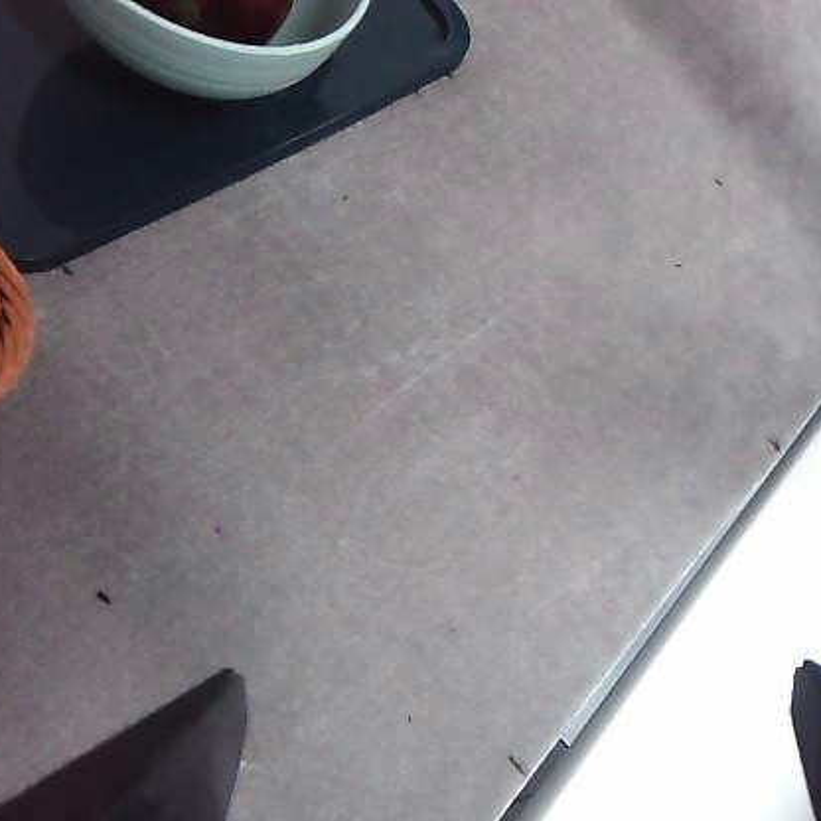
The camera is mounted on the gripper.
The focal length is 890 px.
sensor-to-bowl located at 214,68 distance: 326 millimetres.
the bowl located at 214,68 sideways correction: 112 millimetres to the left.
